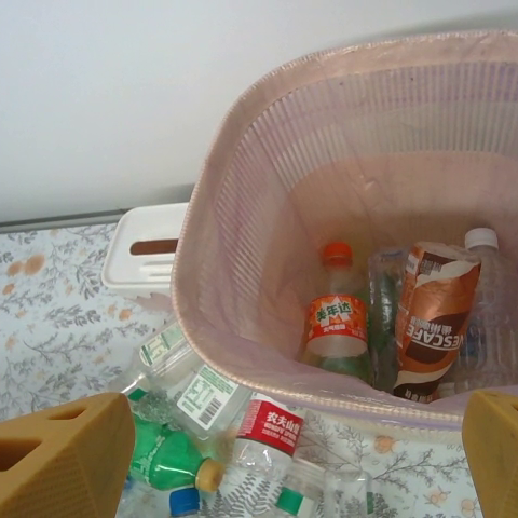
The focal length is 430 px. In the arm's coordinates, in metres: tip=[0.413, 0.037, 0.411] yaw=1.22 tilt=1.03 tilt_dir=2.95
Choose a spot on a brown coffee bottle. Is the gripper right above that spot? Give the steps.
Brown coffee bottle: at (433, 324)
Where the gripper would land: (402, 493)
Offset right in the image ≈ 0.047 m
Offset up in the image ≈ 0.110 m
Image right, in the arm's axes = (cos(yaw), sin(yaw)) = (cos(1.22), sin(1.22)) = (0.344, 0.939)
Image up, in the arm's axes = (-sin(yaw), cos(yaw)) = (-0.939, 0.344)
Move = offset right × image right + offset up × image up = 0.047 × (0.344, 0.939) + 0.110 × (-0.939, 0.344) = (-0.087, 0.082) m
Target = tip + move = (0.413, 0.037) + (-0.087, 0.082) = (0.326, 0.119) m
Length of the move = √((-0.087)² + 0.082²) = 0.120 m
Lined up (within 0.02 m)? 0.120 ≥ 0.02, so no
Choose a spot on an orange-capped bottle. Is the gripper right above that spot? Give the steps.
Orange-capped bottle: at (335, 317)
Where the gripper would land: (402, 493)
Offset right in the image ≈ -0.035 m
Offset up in the image ≈ 0.139 m
Image right, in the arm's axes = (cos(yaw), sin(yaw)) = (cos(1.22), sin(1.22)) = (0.344, 0.939)
Image up, in the arm's axes = (-sin(yaw), cos(yaw)) = (-0.939, 0.344)
Move = offset right × image right + offset up × image up = -0.035 × (0.344, 0.939) + 0.139 × (-0.939, 0.344) = (-0.143, 0.015) m
Target = tip + move = (0.413, 0.037) + (-0.143, 0.015) = (0.270, 0.052) m
Length of the move = √((-0.143)² + 0.015²) = 0.144 m
Lined up (within 0.02 m)? 0.144 ≥ 0.02, so no
